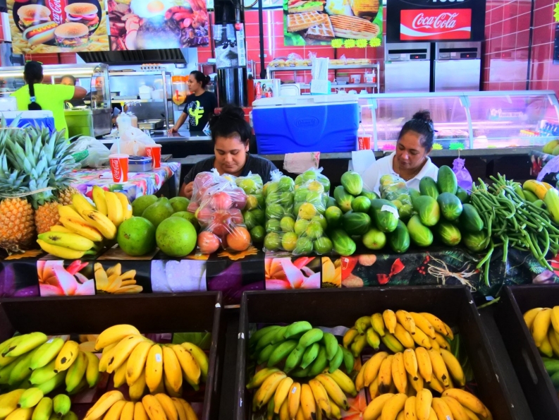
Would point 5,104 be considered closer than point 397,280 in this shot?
No

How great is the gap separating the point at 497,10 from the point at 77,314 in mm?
7961

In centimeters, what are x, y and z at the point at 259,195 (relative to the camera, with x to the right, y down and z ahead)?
(-8, -6, 195)

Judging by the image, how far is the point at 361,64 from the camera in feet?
27.9

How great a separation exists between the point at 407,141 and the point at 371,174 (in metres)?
0.43

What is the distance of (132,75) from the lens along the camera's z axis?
808 cm

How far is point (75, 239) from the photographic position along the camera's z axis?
1.65 meters

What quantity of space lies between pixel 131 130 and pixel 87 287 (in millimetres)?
2160

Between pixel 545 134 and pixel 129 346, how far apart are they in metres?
4.76

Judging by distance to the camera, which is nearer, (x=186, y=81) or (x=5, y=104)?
(x=5, y=104)

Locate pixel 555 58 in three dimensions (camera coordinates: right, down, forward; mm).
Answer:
(3372, -1846, 5555)

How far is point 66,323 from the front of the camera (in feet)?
5.55

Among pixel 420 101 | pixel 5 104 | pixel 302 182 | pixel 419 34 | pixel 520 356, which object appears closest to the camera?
pixel 520 356

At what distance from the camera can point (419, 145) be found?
299 cm

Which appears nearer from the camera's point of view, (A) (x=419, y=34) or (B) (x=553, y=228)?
(B) (x=553, y=228)

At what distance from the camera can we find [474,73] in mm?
7624

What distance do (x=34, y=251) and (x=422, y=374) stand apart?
150 cm

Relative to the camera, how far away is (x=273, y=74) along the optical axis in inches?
346

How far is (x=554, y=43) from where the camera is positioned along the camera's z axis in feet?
18.3

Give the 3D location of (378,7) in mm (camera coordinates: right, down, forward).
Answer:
(1686, -3430, 7747)

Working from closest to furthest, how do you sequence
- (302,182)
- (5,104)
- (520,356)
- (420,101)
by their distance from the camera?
(520,356) < (302,182) < (5,104) < (420,101)

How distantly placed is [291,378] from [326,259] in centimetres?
43

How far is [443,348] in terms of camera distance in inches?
62.8
